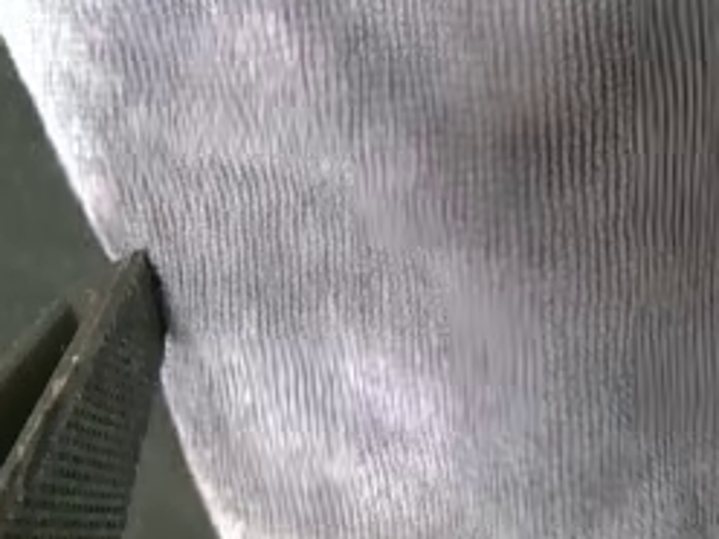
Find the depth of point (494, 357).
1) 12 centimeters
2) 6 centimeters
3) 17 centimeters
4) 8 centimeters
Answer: 1) 12 centimeters
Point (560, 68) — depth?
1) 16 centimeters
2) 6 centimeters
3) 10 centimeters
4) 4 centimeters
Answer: 3) 10 centimeters
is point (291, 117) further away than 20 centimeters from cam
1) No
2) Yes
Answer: 1) No
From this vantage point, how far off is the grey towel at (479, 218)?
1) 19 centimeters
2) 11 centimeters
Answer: 2) 11 centimeters
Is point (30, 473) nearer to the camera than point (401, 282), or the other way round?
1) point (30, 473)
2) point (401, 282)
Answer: 1) point (30, 473)
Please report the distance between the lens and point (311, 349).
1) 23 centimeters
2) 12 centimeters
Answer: 2) 12 centimeters
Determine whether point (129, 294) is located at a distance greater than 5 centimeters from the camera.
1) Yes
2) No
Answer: 1) Yes
